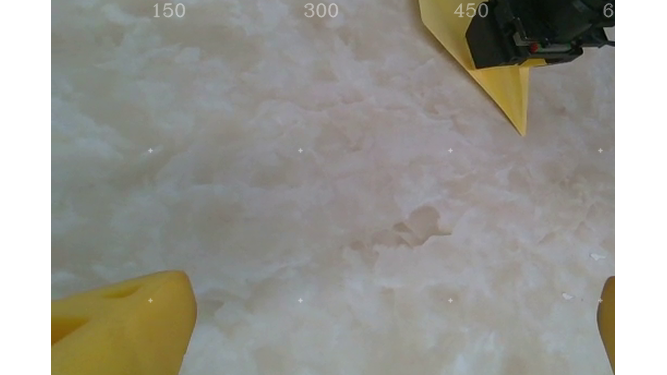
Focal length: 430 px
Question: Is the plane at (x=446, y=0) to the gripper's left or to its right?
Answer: right

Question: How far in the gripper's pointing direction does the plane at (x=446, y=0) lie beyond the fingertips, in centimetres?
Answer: 39.3

